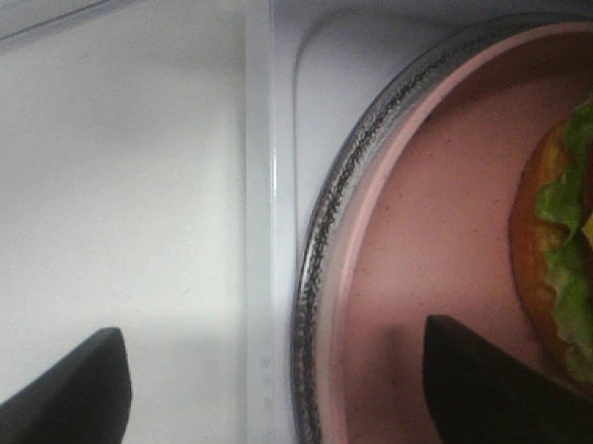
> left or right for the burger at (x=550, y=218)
Easy: right.
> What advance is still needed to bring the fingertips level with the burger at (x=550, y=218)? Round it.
0.03 m ahead.
